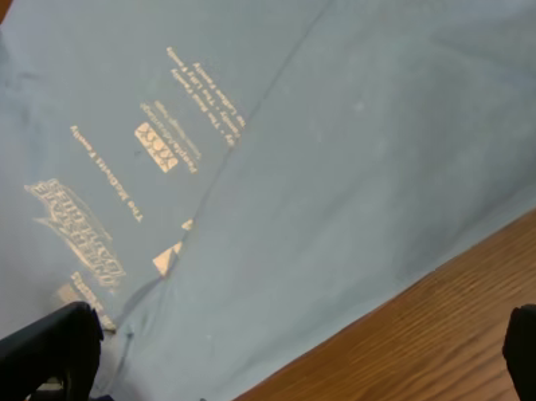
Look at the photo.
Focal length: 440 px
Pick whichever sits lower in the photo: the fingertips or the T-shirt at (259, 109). The fingertips
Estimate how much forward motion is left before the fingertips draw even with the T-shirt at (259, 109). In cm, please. 20.6 centimetres
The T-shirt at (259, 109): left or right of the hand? Left
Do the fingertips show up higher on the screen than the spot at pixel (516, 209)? No
